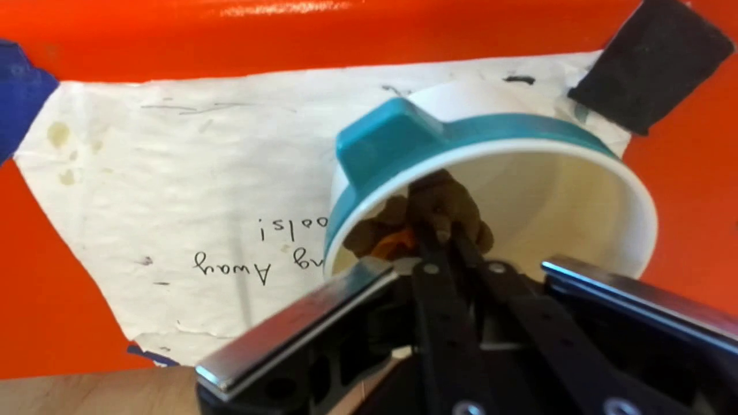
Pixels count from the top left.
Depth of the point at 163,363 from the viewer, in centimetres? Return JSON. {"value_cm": 30.1}
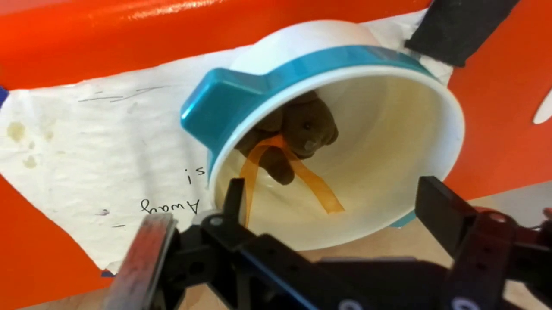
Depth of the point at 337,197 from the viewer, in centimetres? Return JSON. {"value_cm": 20.6}
